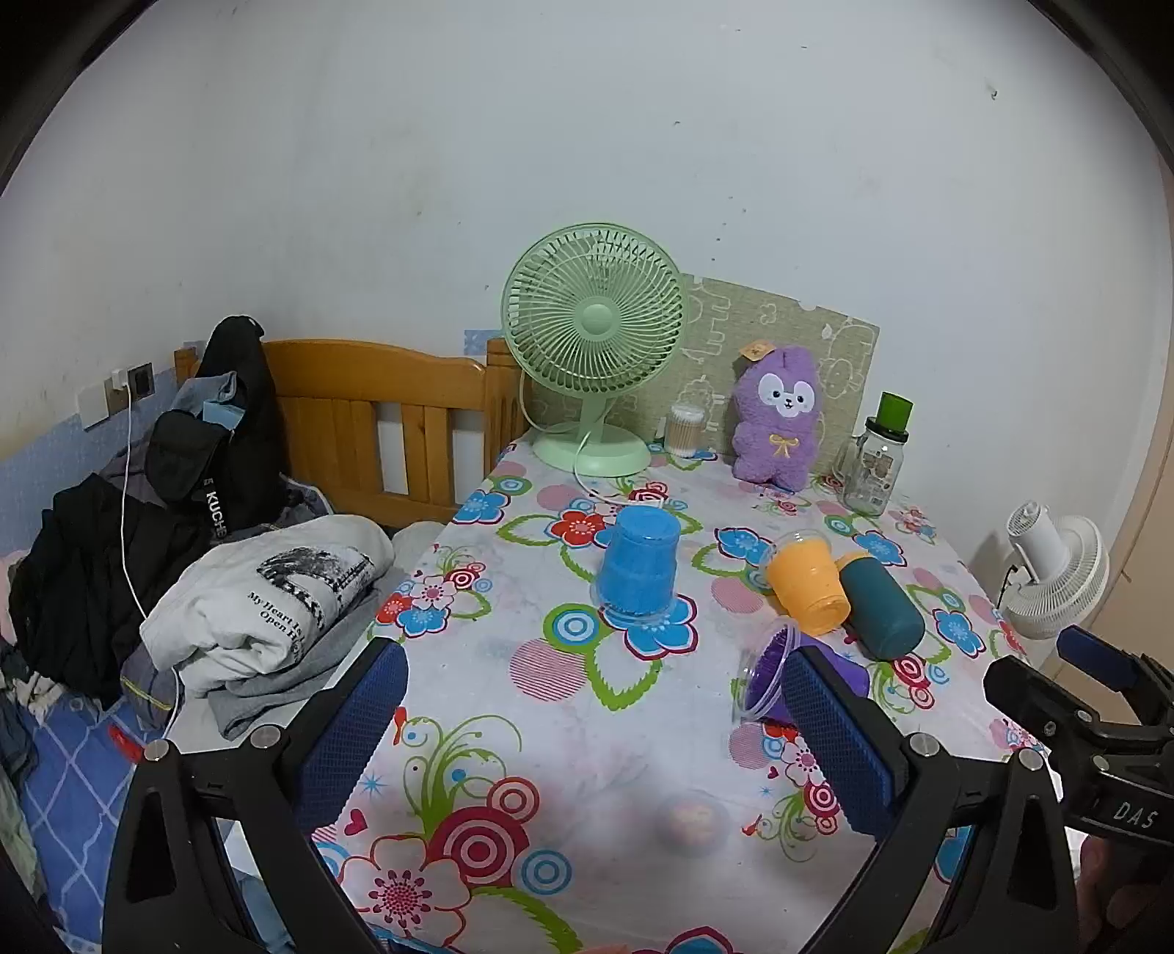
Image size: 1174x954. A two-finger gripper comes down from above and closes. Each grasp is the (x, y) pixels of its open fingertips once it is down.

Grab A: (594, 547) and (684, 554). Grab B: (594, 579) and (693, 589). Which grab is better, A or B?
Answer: A

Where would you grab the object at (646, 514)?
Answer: [[594, 546], [686, 565]]

